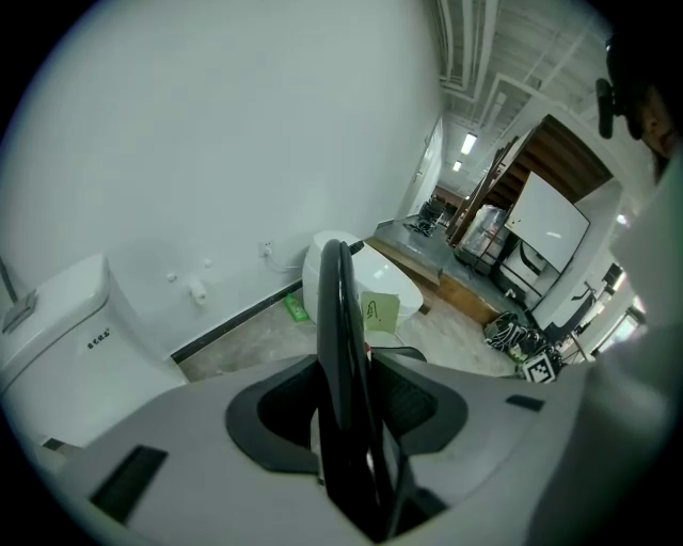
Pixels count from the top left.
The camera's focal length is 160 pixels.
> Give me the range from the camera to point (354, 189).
1.15 m
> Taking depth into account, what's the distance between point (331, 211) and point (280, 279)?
0.57 m
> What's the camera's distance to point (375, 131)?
0.91 m
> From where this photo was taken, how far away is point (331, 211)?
1.06 m
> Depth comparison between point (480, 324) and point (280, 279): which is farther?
Point (480, 324)
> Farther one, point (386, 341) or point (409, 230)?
Point (409, 230)
